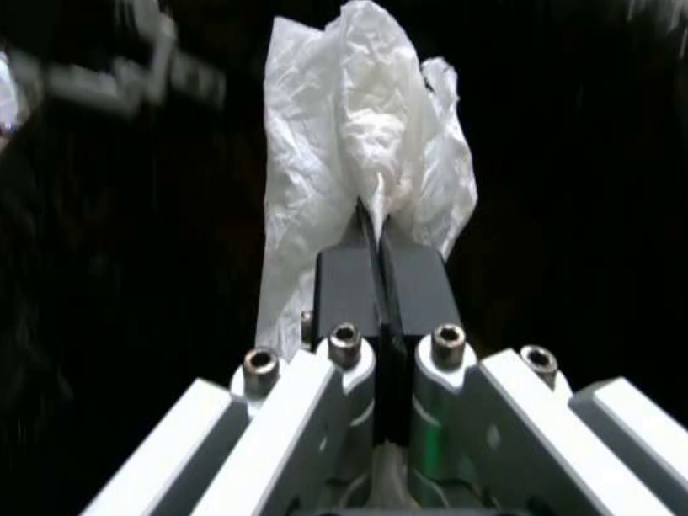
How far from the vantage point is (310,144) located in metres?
0.130

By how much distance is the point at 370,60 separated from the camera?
5.02 inches

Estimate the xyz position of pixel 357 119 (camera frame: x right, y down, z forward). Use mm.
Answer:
(4, -31, 124)

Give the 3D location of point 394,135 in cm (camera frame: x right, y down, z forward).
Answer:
(1.5, -2.8, 12.3)

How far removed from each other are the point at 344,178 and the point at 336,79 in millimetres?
25

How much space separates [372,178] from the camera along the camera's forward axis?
0.389 ft

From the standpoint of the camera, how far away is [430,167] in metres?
0.129

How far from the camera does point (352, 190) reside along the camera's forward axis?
124mm

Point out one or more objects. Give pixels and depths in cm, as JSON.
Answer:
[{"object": "tissue", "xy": [365, 138], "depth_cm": 12.1}]

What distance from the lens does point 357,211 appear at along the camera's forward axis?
0.124 meters

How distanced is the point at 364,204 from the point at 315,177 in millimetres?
17

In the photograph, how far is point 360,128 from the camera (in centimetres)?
12.2

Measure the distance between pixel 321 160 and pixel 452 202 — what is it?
0.042m

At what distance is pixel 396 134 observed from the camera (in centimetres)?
12.4

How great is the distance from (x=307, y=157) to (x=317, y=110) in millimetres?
12
